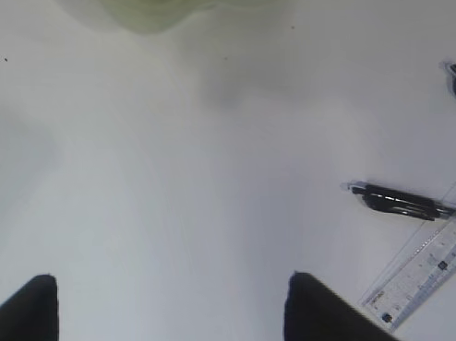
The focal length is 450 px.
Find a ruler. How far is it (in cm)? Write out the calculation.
Pixel: (412, 280)
Edge pixels: (407, 259), (436, 289)
Apparent span = sqrt((436 - 407)^2 + (289 - 259)^2) = 42 px
Real span ≈ 2.8 cm
Distance = focal length * real span / apparent span = 450 * 2.8 / 42 = 30.0 cm
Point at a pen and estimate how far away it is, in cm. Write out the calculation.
Pixel: (382, 199)
Edge pixels: (351, 191), (451, 216)
Apparent span = sqrt((451 - 351)^2 + (216 - 191)^2) = 103 px
Real span ≈ 6.7 cm
Distance = focal length * real span / apparent span = 450 * 6.7 / 103 = 29.3 cm
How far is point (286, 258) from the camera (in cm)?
30.8
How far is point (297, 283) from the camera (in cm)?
11.1
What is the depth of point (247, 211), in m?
0.31
